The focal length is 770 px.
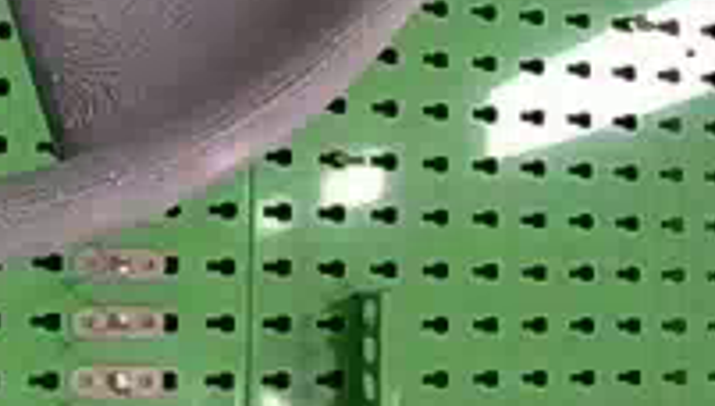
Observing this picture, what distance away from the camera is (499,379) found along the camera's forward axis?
2.306 ft

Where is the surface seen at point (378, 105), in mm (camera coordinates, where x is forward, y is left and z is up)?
(704, -16, 87)

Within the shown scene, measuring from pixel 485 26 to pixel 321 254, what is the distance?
0.862 feet

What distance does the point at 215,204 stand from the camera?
64.6 cm

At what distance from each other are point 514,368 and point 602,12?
34.8cm

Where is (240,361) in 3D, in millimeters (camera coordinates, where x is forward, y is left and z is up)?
(635, 100, -133)

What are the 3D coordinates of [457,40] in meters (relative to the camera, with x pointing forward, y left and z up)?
(0.725, -0.087, 0.147)

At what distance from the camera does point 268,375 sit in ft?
2.117

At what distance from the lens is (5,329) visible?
581mm

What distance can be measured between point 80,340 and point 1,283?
78 mm

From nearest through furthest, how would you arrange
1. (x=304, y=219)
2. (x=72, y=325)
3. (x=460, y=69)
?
(x=72, y=325) → (x=304, y=219) → (x=460, y=69)

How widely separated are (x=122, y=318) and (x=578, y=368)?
1.350 feet

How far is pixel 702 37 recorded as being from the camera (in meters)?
0.803

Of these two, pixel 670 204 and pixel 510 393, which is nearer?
pixel 510 393

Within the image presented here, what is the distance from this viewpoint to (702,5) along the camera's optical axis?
0.806 m

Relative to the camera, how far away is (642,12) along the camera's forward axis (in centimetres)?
78.6

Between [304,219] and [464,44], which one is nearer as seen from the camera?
[304,219]

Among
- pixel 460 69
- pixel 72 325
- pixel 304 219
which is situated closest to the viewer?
pixel 72 325

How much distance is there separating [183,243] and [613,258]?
399 millimetres

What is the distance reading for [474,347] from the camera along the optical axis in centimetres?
69.9

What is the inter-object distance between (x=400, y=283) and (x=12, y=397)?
0.339 metres

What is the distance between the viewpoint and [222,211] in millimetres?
652

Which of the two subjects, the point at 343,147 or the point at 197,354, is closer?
the point at 197,354
